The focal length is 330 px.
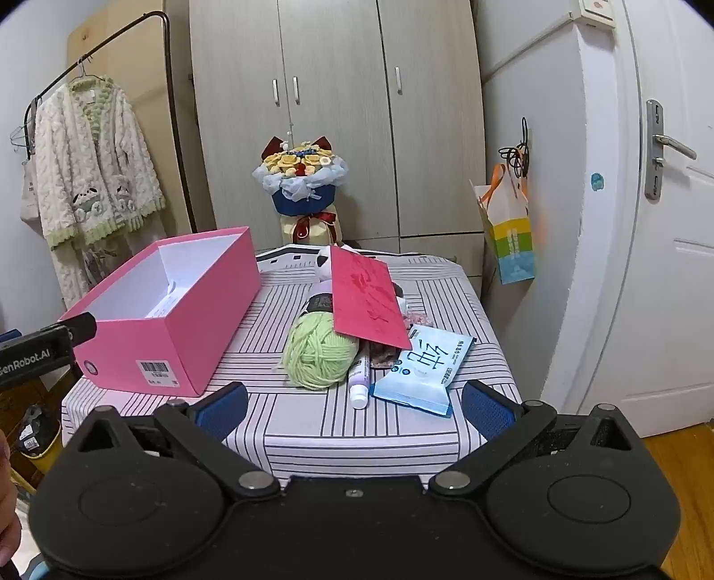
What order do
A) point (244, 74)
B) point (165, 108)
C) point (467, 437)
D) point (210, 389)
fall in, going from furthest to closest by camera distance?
point (165, 108), point (244, 74), point (210, 389), point (467, 437)

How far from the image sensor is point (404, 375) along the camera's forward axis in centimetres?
31.7

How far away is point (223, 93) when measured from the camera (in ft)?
3.096

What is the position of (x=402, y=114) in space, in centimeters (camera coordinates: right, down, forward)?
(16.5, -67.9, 100.1)

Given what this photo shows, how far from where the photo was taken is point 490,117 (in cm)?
101.1

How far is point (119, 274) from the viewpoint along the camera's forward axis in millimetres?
440

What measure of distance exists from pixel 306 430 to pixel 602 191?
2.222 feet

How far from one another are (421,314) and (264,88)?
1.003m

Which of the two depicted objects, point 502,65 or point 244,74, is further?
point 244,74

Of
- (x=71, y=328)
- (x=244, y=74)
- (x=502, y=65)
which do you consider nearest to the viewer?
(x=71, y=328)

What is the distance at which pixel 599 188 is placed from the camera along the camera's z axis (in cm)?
50.0

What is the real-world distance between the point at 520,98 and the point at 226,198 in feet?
3.461

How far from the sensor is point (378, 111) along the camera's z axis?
0.996 metres

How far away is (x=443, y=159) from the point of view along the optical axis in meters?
1.075

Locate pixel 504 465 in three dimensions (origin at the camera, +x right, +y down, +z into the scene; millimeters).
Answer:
(32, 32, 60)

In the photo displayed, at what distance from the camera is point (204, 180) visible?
120.5cm

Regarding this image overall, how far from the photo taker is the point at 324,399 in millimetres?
332

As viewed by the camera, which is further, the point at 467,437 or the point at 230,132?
the point at 230,132

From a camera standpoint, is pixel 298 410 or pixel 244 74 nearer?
pixel 298 410

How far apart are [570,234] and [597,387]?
43.6 centimetres

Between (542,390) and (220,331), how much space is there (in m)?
0.779

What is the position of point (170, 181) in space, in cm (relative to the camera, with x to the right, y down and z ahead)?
(-78.1, -55.4, 118.9)

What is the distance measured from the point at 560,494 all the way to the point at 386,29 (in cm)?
128.2
